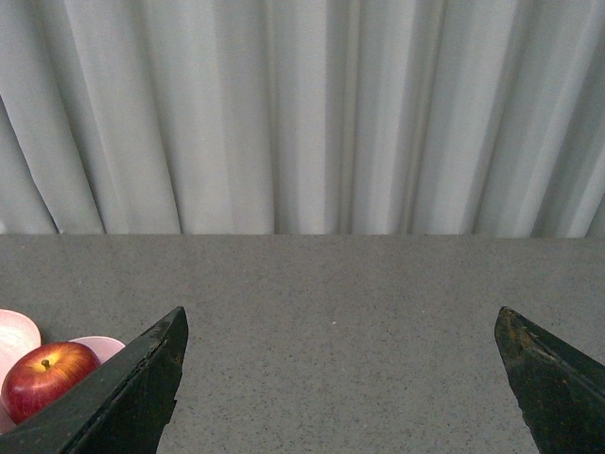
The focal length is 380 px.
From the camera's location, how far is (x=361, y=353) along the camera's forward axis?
0.457 metres

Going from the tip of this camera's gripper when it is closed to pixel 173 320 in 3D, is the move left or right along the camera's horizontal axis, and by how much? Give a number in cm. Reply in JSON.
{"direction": "left", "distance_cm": 3.9}

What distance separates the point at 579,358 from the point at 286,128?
0.594m

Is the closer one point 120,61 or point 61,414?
point 61,414

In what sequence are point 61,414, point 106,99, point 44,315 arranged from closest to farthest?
point 61,414 < point 44,315 < point 106,99

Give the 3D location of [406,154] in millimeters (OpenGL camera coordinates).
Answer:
(178, 132, -644)

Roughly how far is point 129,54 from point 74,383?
446mm

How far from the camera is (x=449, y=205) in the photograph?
2.274ft

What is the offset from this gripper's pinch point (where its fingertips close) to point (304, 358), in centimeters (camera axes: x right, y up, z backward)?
(-0.6, -13.0, -35.0)

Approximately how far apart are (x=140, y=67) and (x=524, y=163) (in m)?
0.642

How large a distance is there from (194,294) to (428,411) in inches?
13.72

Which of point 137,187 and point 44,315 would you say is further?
point 137,187

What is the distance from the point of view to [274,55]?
0.577m

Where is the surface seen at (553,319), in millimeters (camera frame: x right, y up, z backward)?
(339, -119, -505)

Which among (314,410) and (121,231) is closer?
(314,410)

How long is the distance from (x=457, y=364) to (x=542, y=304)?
0.624 feet

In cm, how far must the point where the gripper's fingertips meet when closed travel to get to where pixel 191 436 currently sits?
34.5

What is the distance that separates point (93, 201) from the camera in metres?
0.686

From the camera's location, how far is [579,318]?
50.7 centimetres

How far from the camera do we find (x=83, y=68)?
1.742 ft

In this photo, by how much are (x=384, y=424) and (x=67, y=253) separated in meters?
0.588

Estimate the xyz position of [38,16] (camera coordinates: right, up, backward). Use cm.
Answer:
(-37.8, 30.7, -53.3)

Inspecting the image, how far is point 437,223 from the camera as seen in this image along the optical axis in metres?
0.721

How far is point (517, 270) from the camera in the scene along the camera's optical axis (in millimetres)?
602

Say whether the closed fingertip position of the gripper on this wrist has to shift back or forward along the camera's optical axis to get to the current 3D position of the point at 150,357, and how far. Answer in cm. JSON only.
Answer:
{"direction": "back", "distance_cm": 2.2}

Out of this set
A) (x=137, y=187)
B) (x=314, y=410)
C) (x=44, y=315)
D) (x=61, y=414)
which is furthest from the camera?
(x=137, y=187)

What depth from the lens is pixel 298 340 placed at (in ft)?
1.561
